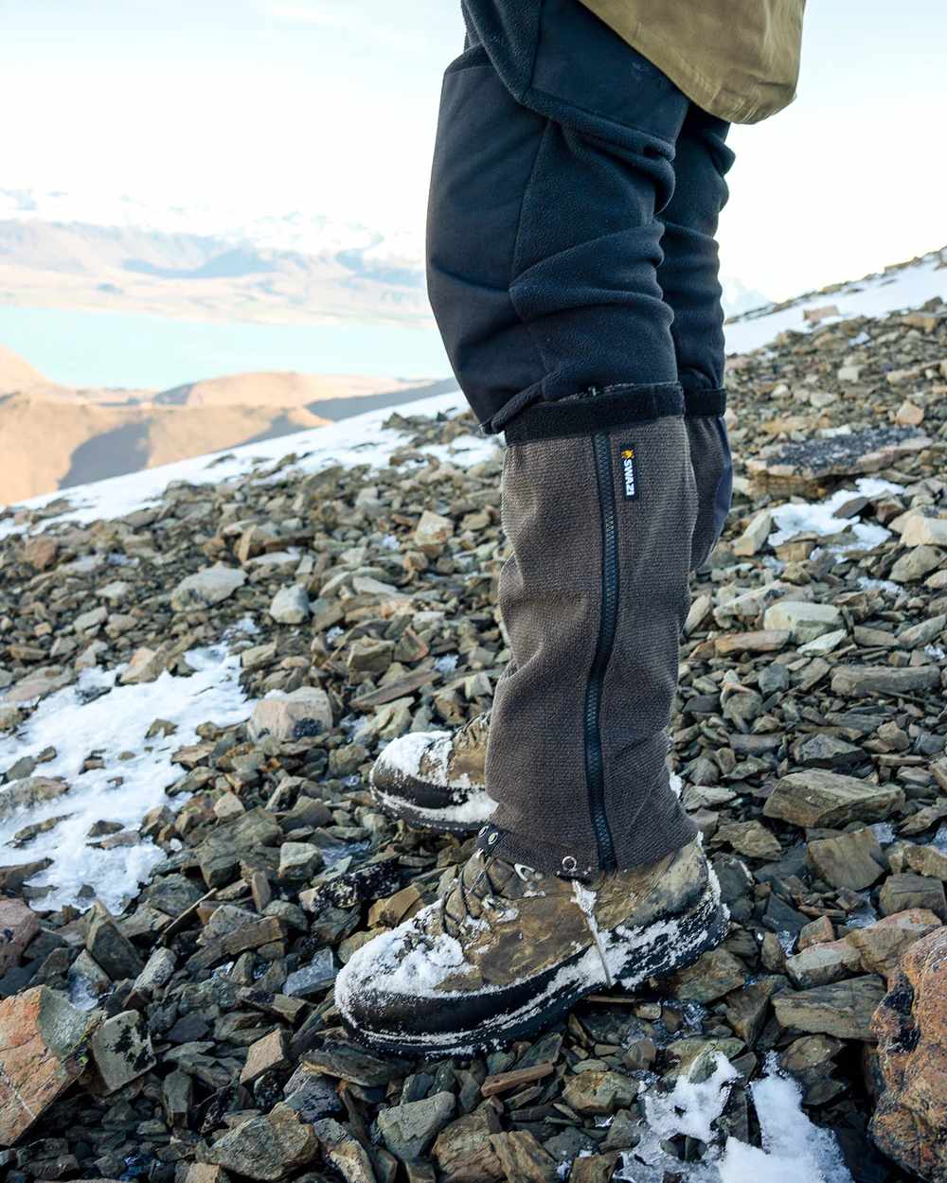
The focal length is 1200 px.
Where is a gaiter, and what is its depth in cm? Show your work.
Position in the image: (593, 630)
Edge pixels: (579, 875), (607, 393)
Size in pixels = √((607 - 579)² + (875 - 393)²) = 483 px
Actual size ≈ 38.0 cm
Depth = focal length · actual size / size in pixels = 1200 · 38.0 / 483 = 94.4 cm
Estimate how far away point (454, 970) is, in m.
0.99
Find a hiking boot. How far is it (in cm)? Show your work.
Position in the image: (524, 951)
Edge pixels: (339, 1008), (719, 891)
Size in pixels = √((719 - 339)² + (1008 - 891)²) = 398 px
Actual size ≈ 32.8 cm
Depth = focal length · actual size / size in pixels = 1200 · 32.8 / 398 = 98.9 cm
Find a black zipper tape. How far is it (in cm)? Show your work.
Position in the image: (601, 648)
Edge pixels: (601, 869), (605, 435)
Size in pixels = √((605 - 601)² + (869 - 435)²) = 434 px
Actual size ≈ 33.5 cm
Depth = focal length · actual size / size in pixels = 1200 · 33.5 / 434 = 92.6 cm
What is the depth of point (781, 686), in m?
1.44
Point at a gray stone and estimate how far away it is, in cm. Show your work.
Position in the image: (830, 800)
Edge pixels: (766, 800), (903, 800)
Size in pixels = 903 - 766 = 137 px
Actual size ≈ 13.3 cm
Depth = focal length · actual size / size in pixels = 1200 · 13.3 / 137 = 116.5 cm
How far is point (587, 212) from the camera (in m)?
0.89
